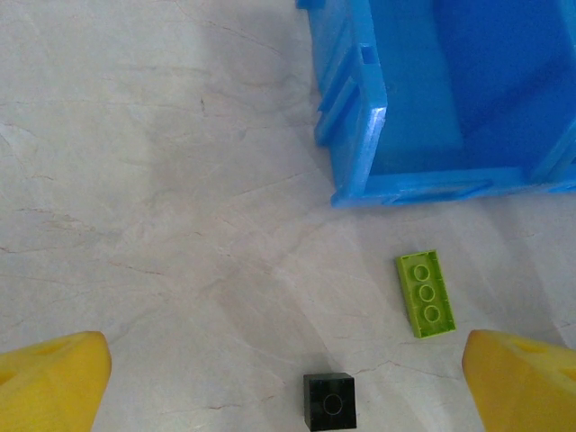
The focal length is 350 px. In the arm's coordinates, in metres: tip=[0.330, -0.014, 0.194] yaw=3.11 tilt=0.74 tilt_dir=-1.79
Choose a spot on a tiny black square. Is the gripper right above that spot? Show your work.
Tiny black square: pixel (328, 391)
Spot straight below the gripper: (245, 327)
Offset right in the picture: about 0.056 m
Offset up in the picture: about -0.042 m
Picture right, in the arm's axes = (cos(yaw), sin(yaw)) = (cos(3.11), sin(3.11)) = (-1.000, 0.032)
Picture up, in the arm's axes = (-sin(yaw), cos(yaw)) = (-0.032, -1.000)
Move = offset right * picture right + offset up * picture up = 0.056 * (-1.000, 0.032) + (-0.042) * (-0.032, -1.000) = (-0.055, 0.044) m
New position = tip + move = (0.330, -0.014) + (-0.055, 0.044) = (0.275, 0.030) m
Distance to move = sqrt((-0.055)^2 + 0.044^2) = 0.070 m
Lined up (within 0.02 m)? 0.070 >= 0.02, so no
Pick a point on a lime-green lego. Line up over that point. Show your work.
Lime-green lego: pixel (427, 299)
Spot straight below the gripper: (245, 327)
Offset right in the picture: about 0.141 m
Offset up in the picture: about 0.018 m
Picture right, in the arm's axes = (cos(yaw), sin(yaw)) = (cos(3.11), sin(3.11)) = (-1.000, 0.032)
Picture up, in the arm's axes = (-sin(yaw), cos(yaw)) = (-0.032, -1.000)
Move = offset right * picture right + offset up * picture up = 0.141 * (-1.000, 0.032) + 0.018 * (-0.032, -1.000) = (-0.142, -0.013) m
New position = tip + move = (0.330, -0.014) + (-0.142, -0.013) = (0.188, -0.027) m
Distance to move = sqrt((-0.142)^2 + (-0.013)^2) = 0.143 m
Already lined up (within 0.02 m)? 0.143 >= 0.02, so no
